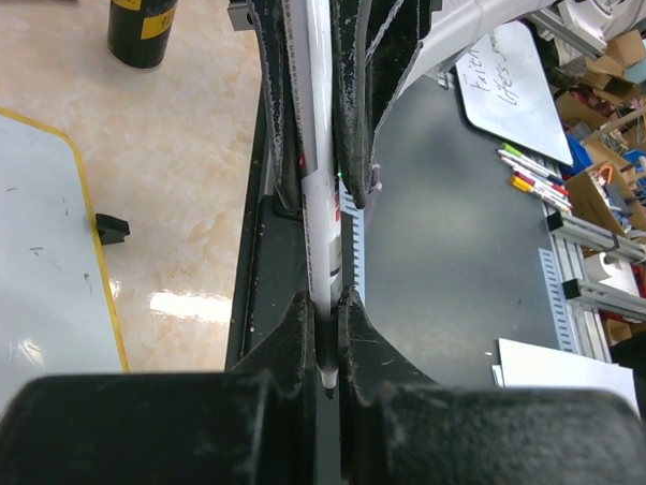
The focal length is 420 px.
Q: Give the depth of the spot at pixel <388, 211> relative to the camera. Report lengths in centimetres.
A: roughly 54.8 cm
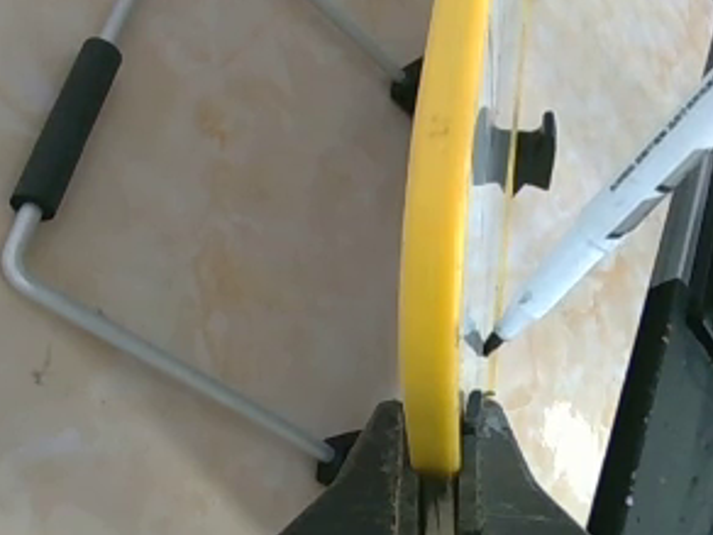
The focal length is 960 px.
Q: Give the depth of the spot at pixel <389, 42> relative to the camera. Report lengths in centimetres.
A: roughly 36.1 cm
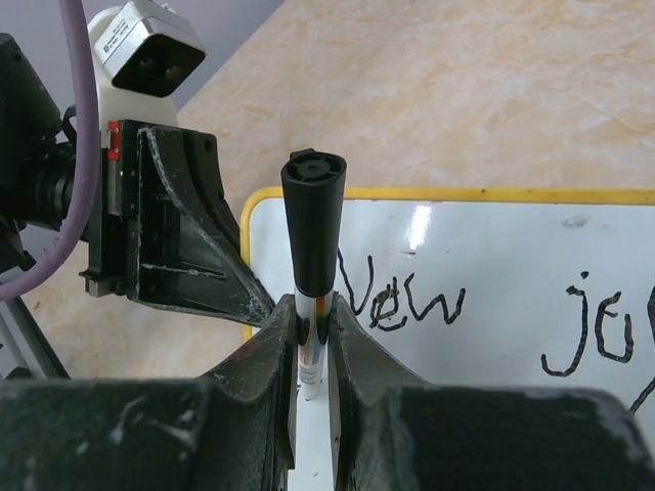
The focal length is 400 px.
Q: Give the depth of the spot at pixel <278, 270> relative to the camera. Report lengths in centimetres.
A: roughly 21.4 cm
